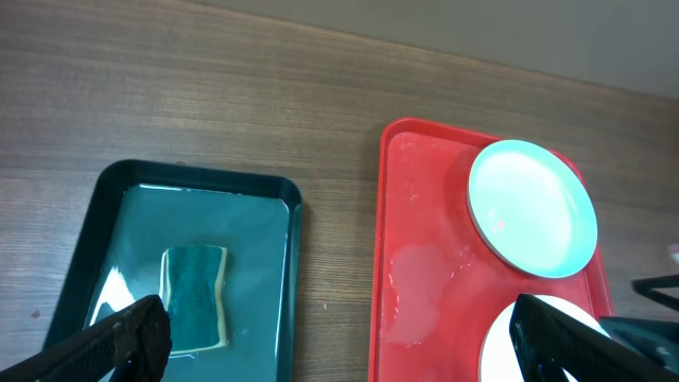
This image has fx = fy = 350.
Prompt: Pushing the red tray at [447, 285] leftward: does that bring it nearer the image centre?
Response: yes

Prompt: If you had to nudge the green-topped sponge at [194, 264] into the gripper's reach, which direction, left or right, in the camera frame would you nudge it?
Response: right

